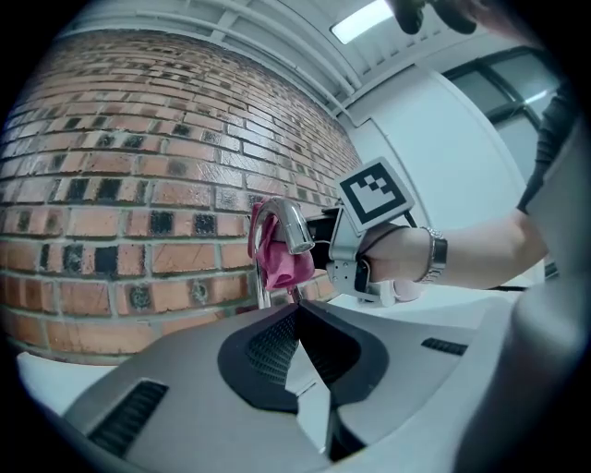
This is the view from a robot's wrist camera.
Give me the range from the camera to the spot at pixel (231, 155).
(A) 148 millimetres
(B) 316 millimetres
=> B
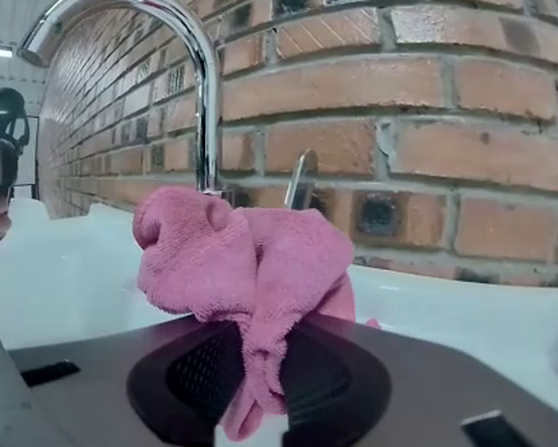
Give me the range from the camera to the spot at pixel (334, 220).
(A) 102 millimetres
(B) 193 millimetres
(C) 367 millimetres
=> B
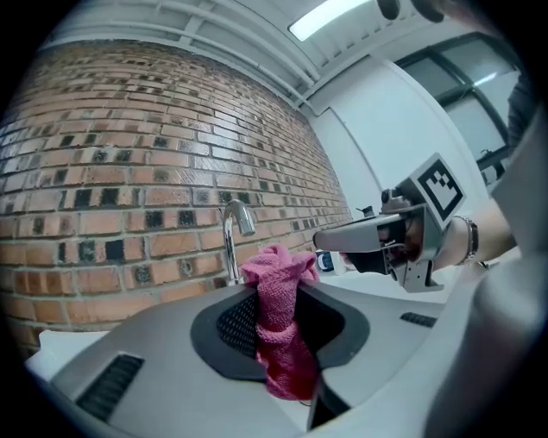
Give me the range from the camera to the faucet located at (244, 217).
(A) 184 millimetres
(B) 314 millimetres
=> A
